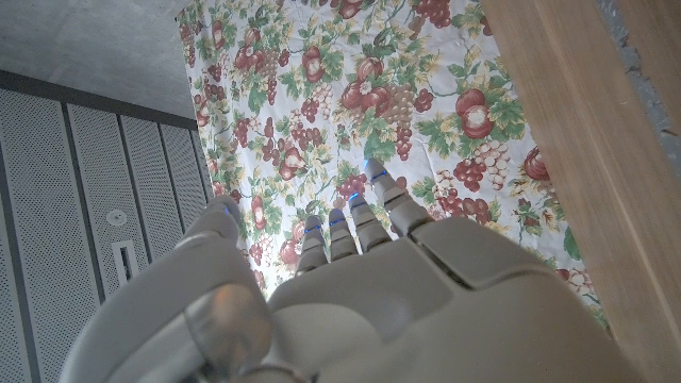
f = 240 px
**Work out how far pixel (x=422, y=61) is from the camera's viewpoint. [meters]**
That's 0.533 meters.

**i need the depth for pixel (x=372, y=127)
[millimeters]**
576 millimeters.

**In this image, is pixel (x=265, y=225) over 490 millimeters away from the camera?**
Yes

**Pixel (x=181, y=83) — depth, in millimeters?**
Estimated at 1321 millimeters.

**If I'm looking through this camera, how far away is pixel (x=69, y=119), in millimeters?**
Maybe 1073 millimeters.

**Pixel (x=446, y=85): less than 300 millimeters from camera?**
No

